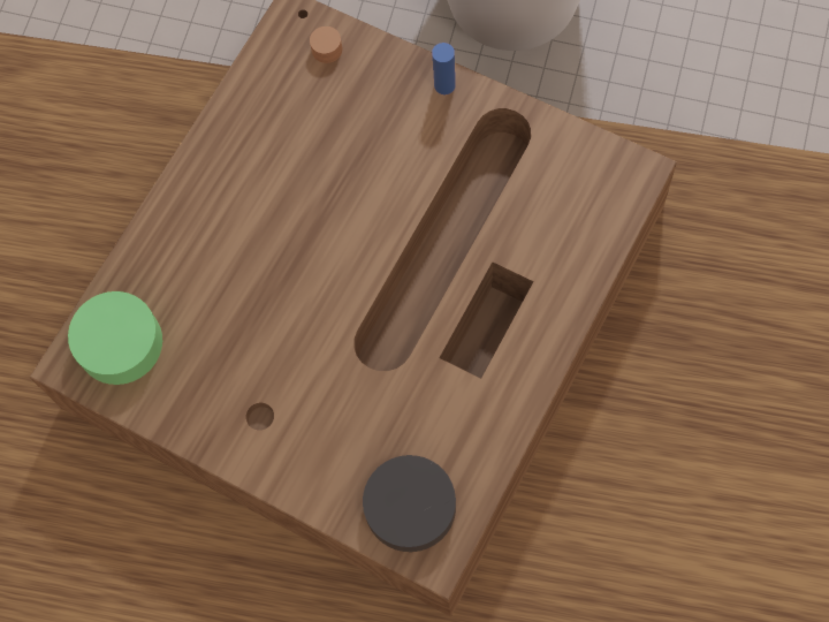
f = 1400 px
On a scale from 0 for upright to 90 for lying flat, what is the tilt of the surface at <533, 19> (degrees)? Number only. 10
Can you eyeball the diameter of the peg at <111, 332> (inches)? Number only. 1.4
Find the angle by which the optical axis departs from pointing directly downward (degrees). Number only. 20
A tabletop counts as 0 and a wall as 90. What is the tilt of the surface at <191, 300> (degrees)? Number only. 0
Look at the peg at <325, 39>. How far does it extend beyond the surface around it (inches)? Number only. 0.3
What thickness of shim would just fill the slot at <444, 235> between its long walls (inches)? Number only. 1.0
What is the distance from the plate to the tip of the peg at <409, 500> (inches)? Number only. 0.4
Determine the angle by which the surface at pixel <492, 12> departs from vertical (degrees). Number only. 10
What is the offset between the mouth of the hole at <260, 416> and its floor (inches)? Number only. 0.3
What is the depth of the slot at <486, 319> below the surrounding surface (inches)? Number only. 1.2
